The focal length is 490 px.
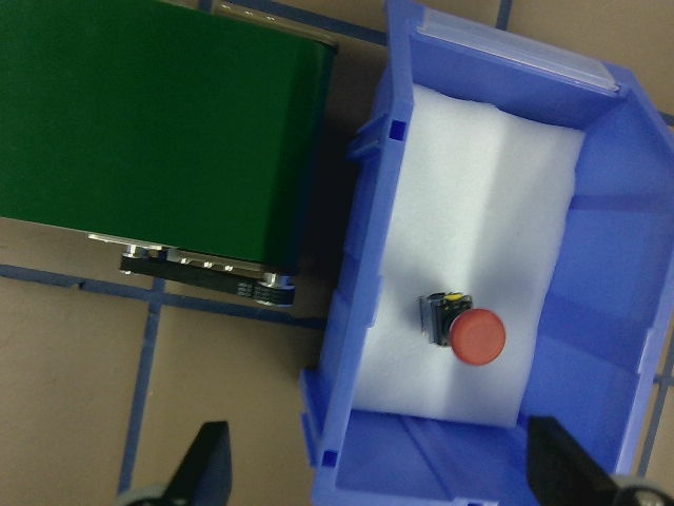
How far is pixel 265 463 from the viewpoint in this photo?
419 millimetres

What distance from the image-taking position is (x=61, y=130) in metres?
0.30

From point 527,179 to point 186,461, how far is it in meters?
0.35

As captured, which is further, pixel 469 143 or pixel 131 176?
pixel 469 143

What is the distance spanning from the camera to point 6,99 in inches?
11.62

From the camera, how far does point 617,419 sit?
31.7cm

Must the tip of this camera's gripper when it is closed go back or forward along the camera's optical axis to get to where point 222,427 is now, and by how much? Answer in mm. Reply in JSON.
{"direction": "back", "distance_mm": 19}

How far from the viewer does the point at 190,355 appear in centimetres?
39.9

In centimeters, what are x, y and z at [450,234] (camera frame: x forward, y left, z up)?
(38.8, -8.8, 1.5)

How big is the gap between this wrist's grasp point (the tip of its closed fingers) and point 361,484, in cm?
15.7

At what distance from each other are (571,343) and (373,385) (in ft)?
0.51

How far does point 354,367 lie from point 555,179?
0.24 metres

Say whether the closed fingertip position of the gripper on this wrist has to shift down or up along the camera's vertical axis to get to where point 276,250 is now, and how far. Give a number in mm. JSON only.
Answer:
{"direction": "up", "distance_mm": 59}

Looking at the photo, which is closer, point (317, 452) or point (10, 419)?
point (317, 452)

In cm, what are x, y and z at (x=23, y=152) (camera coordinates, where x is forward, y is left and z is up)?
(29.9, 19.4, 6.2)

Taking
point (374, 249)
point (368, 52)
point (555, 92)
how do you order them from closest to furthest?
1. point (374, 249)
2. point (555, 92)
3. point (368, 52)

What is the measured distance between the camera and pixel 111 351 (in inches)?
15.33

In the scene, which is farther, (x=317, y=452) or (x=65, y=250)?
(x=65, y=250)

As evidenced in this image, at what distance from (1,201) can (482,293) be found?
345 millimetres

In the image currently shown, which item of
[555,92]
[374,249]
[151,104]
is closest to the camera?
[374,249]

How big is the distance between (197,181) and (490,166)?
0.735 ft

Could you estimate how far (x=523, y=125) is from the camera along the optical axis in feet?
1.28

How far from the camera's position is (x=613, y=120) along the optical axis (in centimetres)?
37.1

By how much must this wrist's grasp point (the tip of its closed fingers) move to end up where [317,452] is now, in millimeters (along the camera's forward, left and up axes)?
(121, 24, -57)

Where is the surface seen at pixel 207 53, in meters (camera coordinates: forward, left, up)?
(0.309, 0.083, 0.126)

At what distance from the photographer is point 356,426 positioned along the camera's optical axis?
36.6 centimetres

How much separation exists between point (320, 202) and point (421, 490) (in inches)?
8.74
